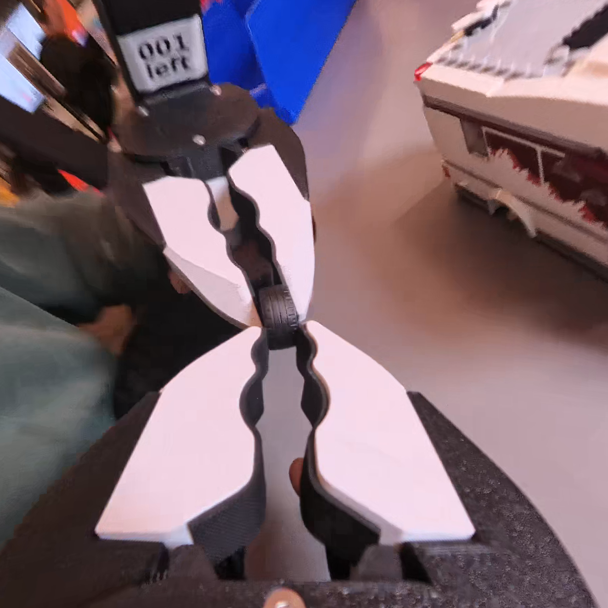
### Between the spot at (416, 397) and the spot at (504, 381), how much farther out is the latter?
a: 12.3 centimeters
b: 21.9 centimeters
c: 6.9 centimeters
c

### Between the spot at (113, 555) and the spot at (440, 21), how much farther out is the latter?
a: 17.2 centimeters
b: 8.8 centimeters
c: 33.7 centimeters
c

### Between the spot at (553, 504) and the spot at (530, 370), how much farther out is the latter?
a: 3.3 centimeters
b: 1.5 centimeters
a

